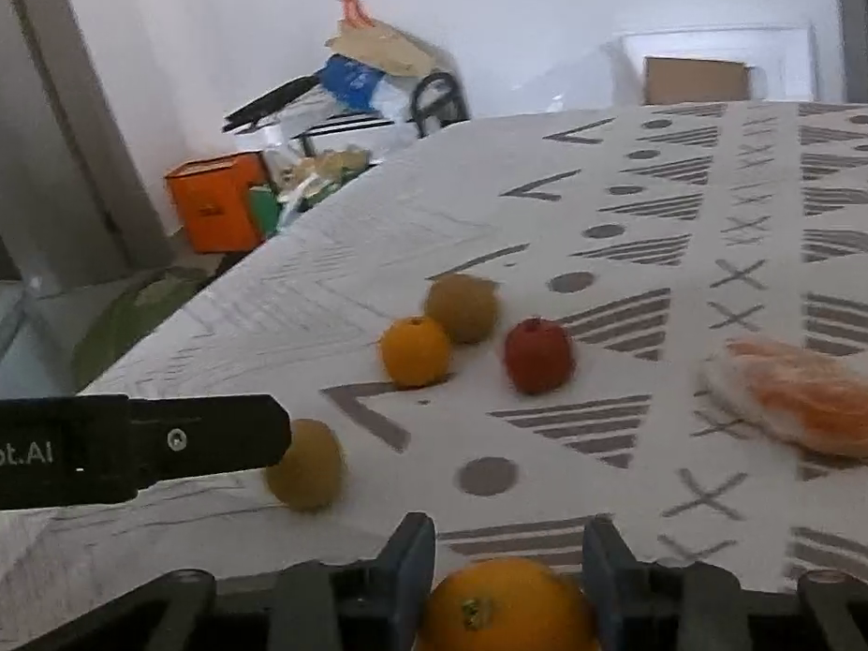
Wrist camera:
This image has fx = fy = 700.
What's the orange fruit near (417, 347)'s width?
24 millimetres.
